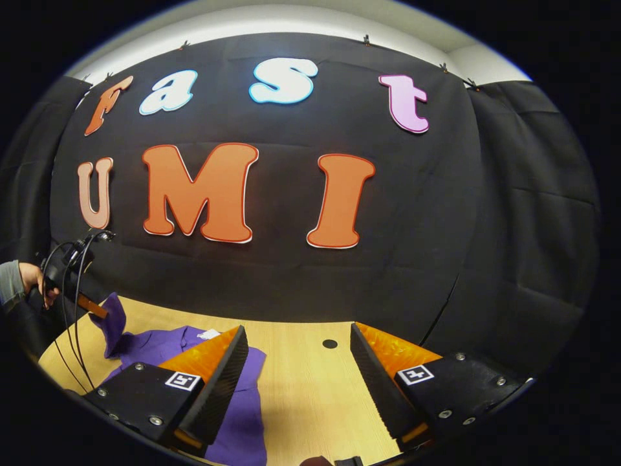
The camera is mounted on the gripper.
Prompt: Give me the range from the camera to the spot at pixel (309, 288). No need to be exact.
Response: Around 66 cm

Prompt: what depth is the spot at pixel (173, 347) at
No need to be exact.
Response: Around 43 cm

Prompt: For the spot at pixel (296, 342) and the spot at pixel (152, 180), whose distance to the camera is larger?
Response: The spot at pixel (296, 342)

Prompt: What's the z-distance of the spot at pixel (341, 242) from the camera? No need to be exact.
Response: Around 61 cm

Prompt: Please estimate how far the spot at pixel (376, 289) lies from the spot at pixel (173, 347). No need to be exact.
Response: Around 71 cm

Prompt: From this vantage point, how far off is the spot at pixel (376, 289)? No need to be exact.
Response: Around 69 cm

